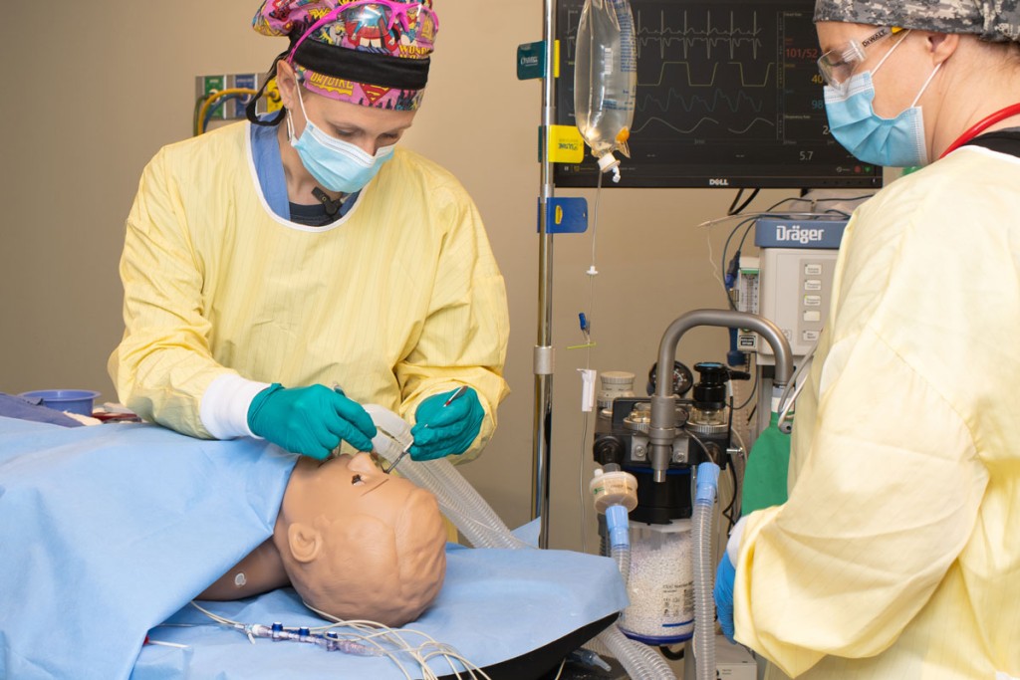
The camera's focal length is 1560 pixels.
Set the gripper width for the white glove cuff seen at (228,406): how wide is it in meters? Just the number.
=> 0.08
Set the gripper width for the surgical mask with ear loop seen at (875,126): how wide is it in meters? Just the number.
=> 0.14
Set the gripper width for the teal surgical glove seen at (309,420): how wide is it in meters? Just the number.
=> 0.09
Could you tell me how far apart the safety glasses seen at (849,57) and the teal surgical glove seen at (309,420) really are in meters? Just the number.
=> 0.78
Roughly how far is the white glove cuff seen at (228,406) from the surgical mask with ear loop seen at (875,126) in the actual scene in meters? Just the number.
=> 0.88
